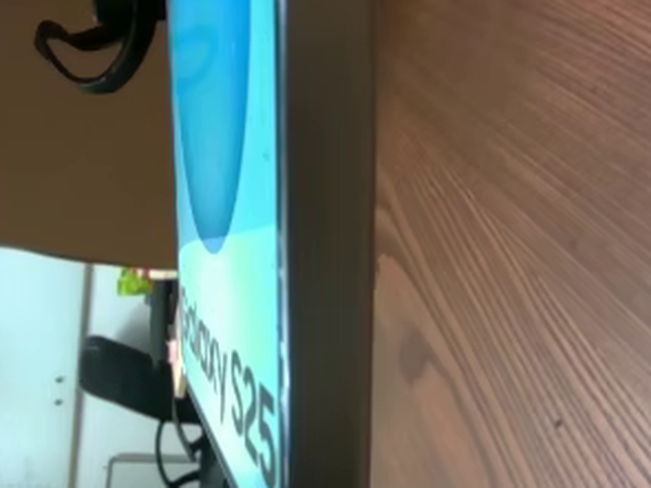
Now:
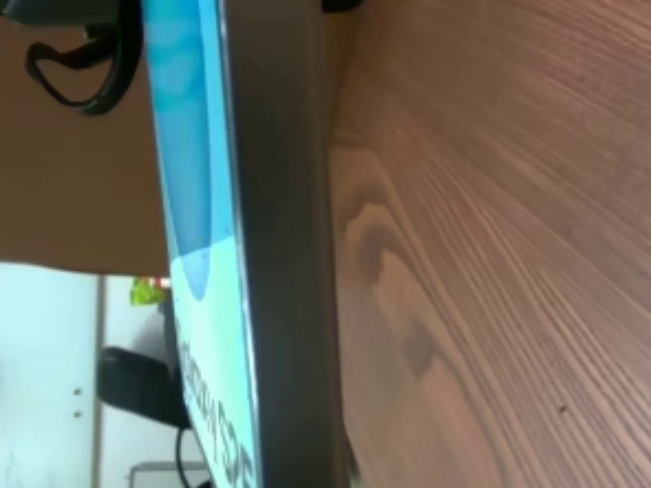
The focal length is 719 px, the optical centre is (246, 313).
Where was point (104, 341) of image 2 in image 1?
[89, 330]
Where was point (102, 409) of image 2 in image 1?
[84, 398]
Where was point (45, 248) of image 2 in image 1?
[36, 234]
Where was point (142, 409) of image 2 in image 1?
[124, 400]
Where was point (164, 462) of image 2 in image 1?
[143, 454]
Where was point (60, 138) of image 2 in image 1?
[57, 122]
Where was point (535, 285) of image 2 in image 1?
[536, 297]
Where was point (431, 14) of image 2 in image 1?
[441, 17]
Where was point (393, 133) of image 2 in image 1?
[397, 135]
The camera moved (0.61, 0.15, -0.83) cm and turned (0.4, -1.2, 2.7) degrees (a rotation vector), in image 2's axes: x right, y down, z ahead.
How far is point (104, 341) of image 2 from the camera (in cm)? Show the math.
In image 1: (89, 330)
Lens distortion: small
Without the rotation = (89, 330) rotated by (-0.4, 1.2, -2.7) degrees = (106, 342)
Disparity in x = 106 - 104 = 2 px, too small to triangulate
Depth ≈ 246.0 cm
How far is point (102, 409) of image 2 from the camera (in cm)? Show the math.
In image 1: (84, 398)
Lens distortion: small
Without the rotation = (84, 398) rotated by (-0.4, 1.2, -2.7) degrees = (104, 410)
Disparity in x = 104 - 102 = 2 px, too small to triangulate
Depth ≈ 262.2 cm
